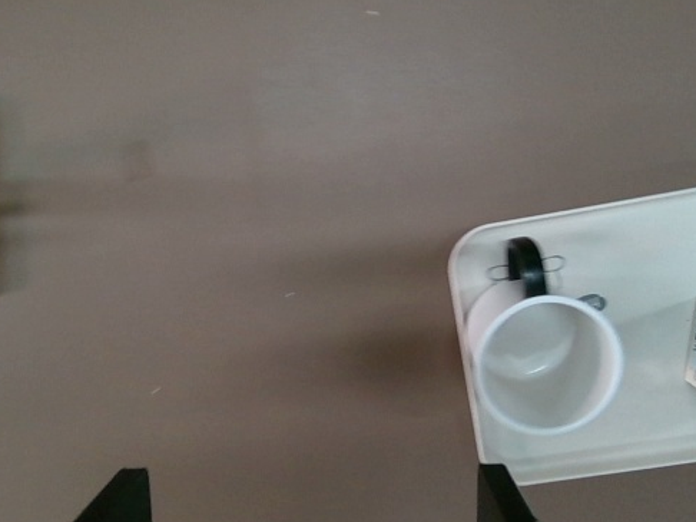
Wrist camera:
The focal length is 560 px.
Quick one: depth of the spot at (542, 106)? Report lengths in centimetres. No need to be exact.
41 centimetres

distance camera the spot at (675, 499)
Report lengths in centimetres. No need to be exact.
45 centimetres

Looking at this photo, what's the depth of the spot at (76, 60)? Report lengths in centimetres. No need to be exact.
44 centimetres

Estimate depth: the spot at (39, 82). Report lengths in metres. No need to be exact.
0.44 metres

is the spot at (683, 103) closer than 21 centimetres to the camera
nope

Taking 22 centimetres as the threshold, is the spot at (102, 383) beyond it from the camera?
yep

